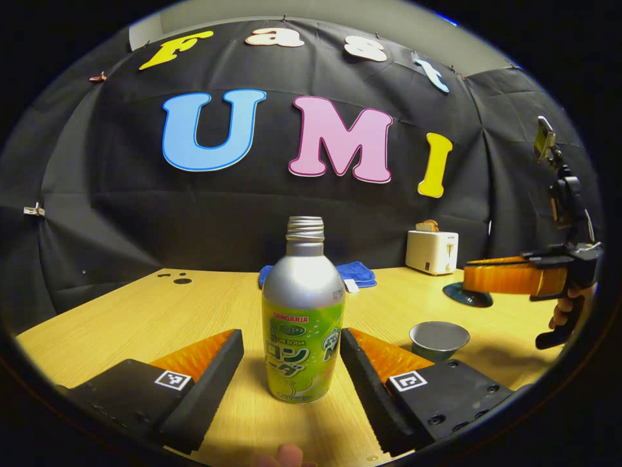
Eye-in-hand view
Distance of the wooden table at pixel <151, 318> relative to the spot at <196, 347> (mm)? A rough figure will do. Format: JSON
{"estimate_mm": 257}
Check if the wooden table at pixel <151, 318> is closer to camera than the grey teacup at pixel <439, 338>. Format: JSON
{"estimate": false}
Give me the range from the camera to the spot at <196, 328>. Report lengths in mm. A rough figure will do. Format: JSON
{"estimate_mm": 254}
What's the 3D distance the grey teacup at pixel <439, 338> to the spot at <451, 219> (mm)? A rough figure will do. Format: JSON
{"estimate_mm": 878}
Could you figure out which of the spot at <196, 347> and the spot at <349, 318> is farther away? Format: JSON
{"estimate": "spot at <349, 318>"}
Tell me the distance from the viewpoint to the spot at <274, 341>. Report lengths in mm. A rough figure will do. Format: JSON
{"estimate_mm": 130}
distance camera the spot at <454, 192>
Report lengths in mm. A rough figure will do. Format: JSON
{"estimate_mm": 821}
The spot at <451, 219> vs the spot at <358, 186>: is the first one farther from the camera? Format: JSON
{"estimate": true}
